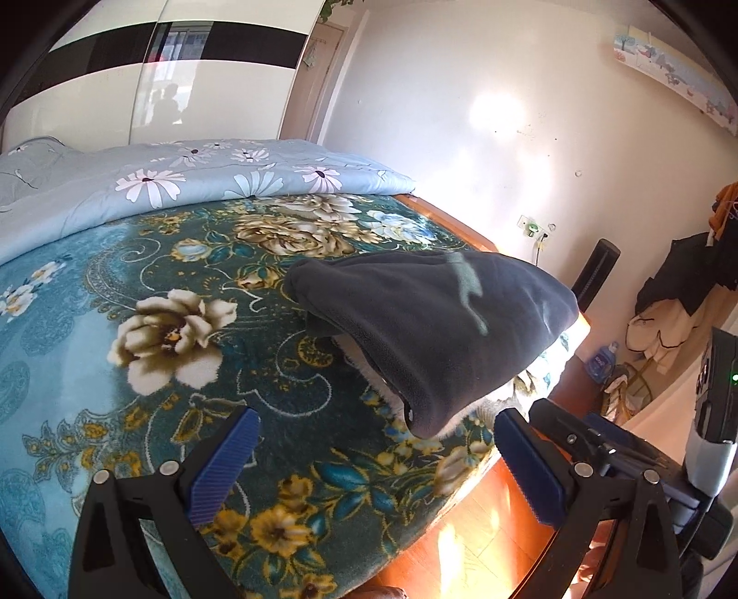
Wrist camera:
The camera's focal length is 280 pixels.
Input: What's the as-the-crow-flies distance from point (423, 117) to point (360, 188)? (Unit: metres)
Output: 1.83 m
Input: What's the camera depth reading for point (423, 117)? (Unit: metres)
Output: 1.94 m
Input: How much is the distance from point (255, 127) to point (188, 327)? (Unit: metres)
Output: 1.84 m
